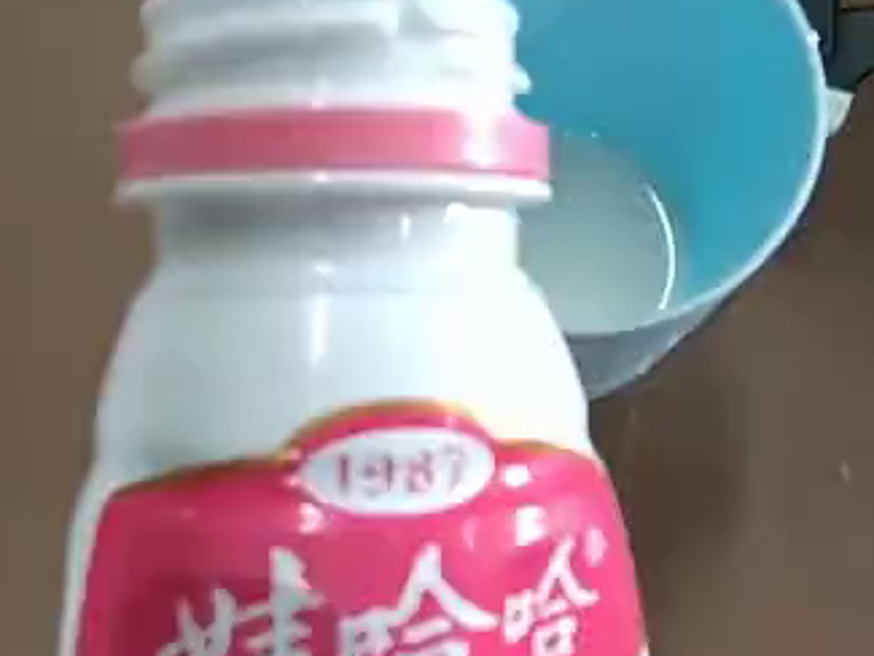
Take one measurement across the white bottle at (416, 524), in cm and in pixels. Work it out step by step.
Physical size ≈ 4.5 cm
Edges: (71, 524), (622, 524)
Size in the image = 622 - 71 = 551 px
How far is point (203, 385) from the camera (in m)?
0.080
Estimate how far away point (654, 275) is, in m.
0.232
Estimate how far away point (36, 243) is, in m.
0.247
